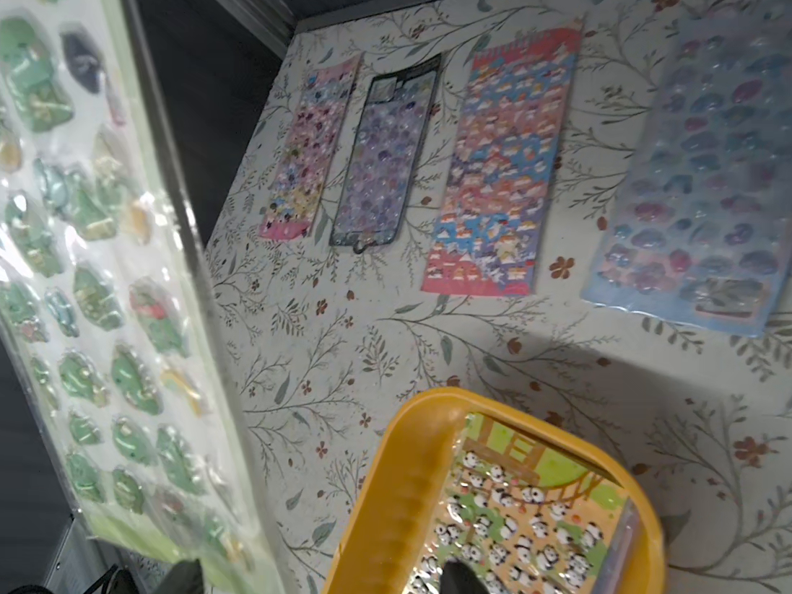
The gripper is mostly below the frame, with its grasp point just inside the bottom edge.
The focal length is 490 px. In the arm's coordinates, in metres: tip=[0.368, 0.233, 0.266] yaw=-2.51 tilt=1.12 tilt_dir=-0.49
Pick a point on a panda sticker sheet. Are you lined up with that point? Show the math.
Panda sticker sheet: pixel (526, 514)
Spot straight below the gripper: (625, 590)
Gap right in the picture ≈ -0.046 m
Gap up in the picture ≈ 0.037 m
Picture right, in the arm's axes = (cos(yaw), sin(yaw)) = (cos(-2.51), sin(-2.51)) = (-0.807, -0.590)
Picture up, in the arm's axes = (-sin(yaw), cos(yaw)) = (0.590, -0.807)
Move = gap right × picture right + gap up × picture up = -0.046 × (-0.807, -0.590) + 0.037 × (0.590, -0.807) = (0.059, -0.003) m
New position = tip + move = (0.368, 0.233) + (0.059, -0.003) = (0.427, 0.230) m
Distance to move = √(0.059² + (-0.003)²) = 0.059 m
Lined up (within 0.02 m)? 0.059 ≥ 0.02, so no
